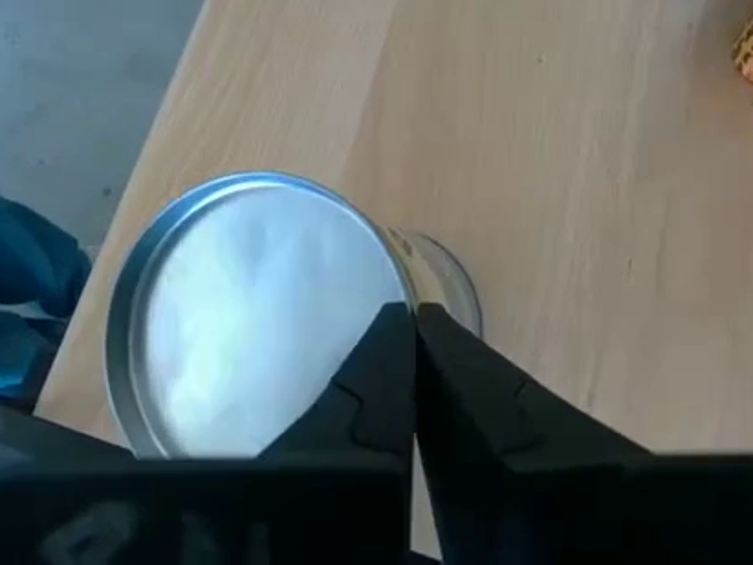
Query: How far apart are the jaw tips and the lid at pixel (251, 312)? Round it.
Result: 0.04 m
